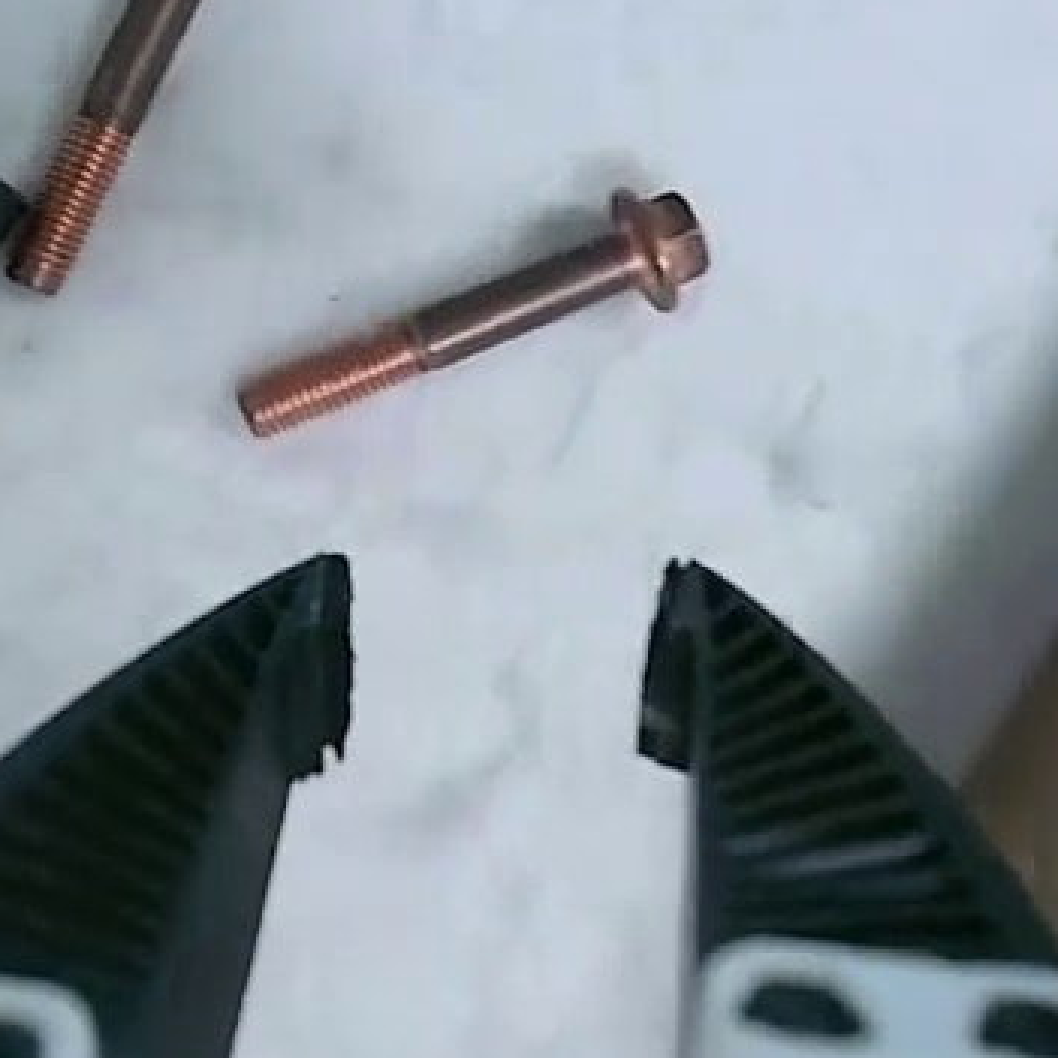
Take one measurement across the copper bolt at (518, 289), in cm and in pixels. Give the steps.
Actual size ≈ 6.8 cm
Edge pixels: (272, 367), (700, 232)
Size in pixels = √((700 − 272)² + (367 − 232)²) = 449 px
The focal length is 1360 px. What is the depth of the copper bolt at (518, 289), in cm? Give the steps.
Depth = focal length × actual size / size in pixels = 1360 × 6.8 / 449 = 20.6 cm
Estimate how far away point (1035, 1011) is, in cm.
7.7
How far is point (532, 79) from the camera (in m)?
0.216
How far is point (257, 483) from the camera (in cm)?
20.6
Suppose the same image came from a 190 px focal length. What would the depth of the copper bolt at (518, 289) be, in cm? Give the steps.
Depth = focal length × actual size / size in pixels = 190 × 6.8 / 449 = 2.9 cm
